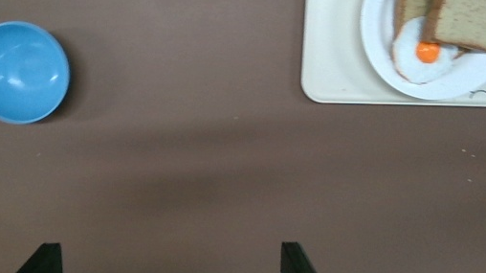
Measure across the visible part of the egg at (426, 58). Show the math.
True size ~ 9.0 cm
Opposite edges: (398, 33), (443, 74)
Size in the image = sqrt((443 - 398)**2 + (74 - 33)**2) = 61 px
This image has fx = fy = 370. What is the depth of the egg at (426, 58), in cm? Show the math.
Depth = focal length * true size / size in the image = 370 * 9.0 / 61 = 54.6 cm
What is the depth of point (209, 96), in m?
0.55
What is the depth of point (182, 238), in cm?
57.3
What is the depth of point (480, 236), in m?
0.57
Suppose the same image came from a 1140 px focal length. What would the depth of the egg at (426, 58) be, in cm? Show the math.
Depth = focal length * true size / size in the image = 1140 * 9.0 / 61 = 168.2 cm
